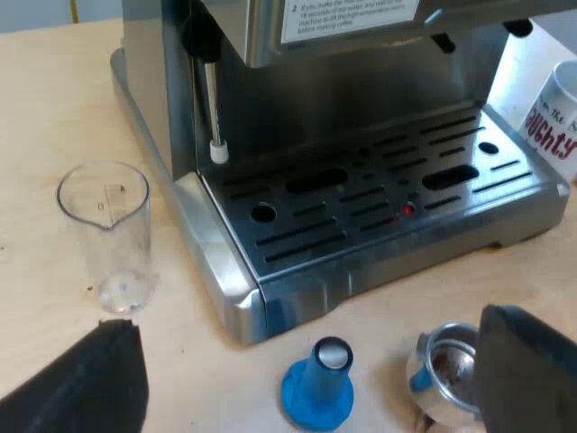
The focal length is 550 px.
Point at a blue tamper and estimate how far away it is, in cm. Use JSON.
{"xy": [320, 386], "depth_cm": 33.7}
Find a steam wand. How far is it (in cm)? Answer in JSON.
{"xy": [214, 108], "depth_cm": 36.5}
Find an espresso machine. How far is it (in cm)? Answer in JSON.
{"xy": [360, 116], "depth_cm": 46.7}
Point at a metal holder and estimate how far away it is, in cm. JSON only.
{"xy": [448, 372], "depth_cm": 35.9}
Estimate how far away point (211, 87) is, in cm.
35.1
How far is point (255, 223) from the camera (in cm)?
40.0
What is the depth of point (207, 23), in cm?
32.0
